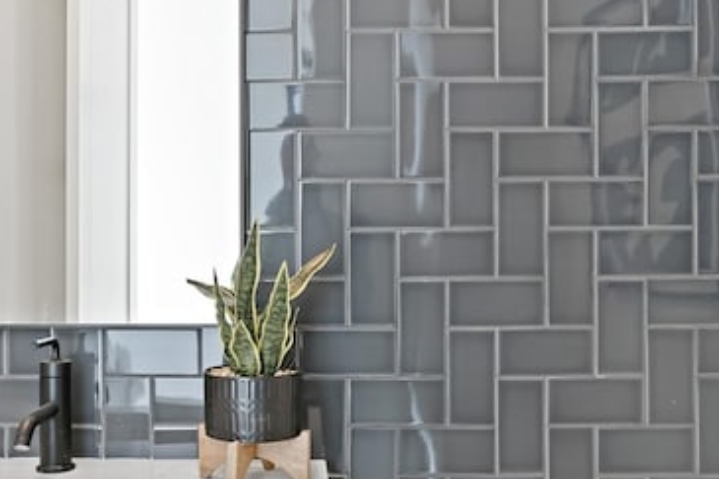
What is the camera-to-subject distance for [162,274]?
1.37 m

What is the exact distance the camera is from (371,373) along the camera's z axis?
139cm

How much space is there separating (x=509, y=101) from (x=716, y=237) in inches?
15.3

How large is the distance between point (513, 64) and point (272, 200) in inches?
17.3

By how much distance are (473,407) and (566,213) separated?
339 millimetres

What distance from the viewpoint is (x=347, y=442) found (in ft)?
4.52

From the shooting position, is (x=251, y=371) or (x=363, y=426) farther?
(x=363, y=426)

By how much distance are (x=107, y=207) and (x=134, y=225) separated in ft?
0.17

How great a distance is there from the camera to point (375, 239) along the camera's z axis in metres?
1.40

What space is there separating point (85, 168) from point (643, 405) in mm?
966

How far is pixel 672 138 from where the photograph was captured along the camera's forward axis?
143 centimetres

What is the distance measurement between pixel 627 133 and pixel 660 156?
0.06m

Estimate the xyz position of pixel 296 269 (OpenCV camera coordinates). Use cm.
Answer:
(-10, 5, 140)

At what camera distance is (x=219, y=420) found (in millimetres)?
1117

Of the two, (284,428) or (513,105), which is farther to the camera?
(513,105)

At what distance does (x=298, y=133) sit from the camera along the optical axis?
1.41 m

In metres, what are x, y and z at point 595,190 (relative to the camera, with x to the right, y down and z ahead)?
(0.37, -0.08, 1.42)

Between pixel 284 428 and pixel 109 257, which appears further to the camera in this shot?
pixel 109 257

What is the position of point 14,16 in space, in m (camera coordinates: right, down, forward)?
(-0.56, -0.36, 1.39)

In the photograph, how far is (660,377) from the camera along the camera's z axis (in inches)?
55.6

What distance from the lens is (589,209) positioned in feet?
4.65
